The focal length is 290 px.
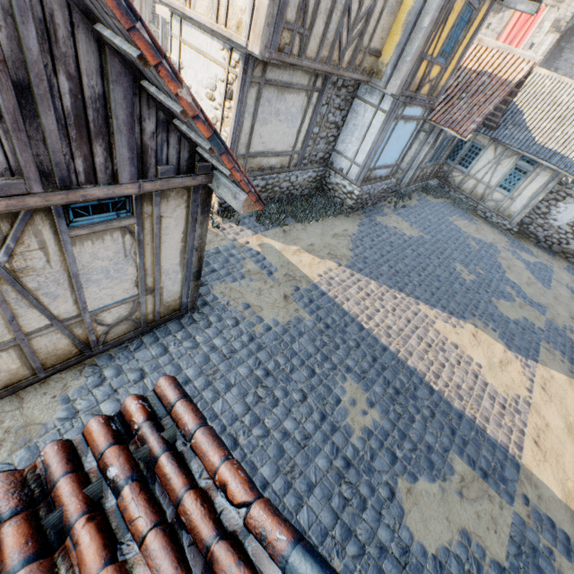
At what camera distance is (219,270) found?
694cm

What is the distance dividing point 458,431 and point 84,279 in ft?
23.4

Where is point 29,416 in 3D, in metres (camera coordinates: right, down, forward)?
(-3.51, 1.76, 3.90)

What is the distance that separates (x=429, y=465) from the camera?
5.14 meters

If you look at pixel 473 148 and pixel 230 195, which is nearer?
pixel 230 195

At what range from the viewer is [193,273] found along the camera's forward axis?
16.8ft

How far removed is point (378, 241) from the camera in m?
10.4

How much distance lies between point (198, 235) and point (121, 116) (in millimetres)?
2173

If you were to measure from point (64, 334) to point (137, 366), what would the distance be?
1.21 meters

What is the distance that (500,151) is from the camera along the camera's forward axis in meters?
14.9

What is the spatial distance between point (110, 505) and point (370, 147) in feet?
36.2

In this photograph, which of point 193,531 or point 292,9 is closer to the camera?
point 193,531

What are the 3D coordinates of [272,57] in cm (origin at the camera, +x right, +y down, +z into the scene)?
(-30, -468, 586)

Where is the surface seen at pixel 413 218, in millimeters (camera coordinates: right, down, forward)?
(5738, -3102, 12977)

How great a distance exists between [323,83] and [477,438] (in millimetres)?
9641

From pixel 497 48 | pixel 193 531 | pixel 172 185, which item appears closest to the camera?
pixel 193 531

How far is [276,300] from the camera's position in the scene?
684 centimetres

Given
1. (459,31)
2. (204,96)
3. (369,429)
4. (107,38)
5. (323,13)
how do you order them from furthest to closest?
(459,31)
(204,96)
(323,13)
(369,429)
(107,38)

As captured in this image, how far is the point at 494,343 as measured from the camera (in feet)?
27.2

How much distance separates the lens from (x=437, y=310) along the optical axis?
28.0 feet

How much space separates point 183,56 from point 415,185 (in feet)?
40.3

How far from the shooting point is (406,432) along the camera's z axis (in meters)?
5.46

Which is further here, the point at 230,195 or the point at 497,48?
the point at 497,48
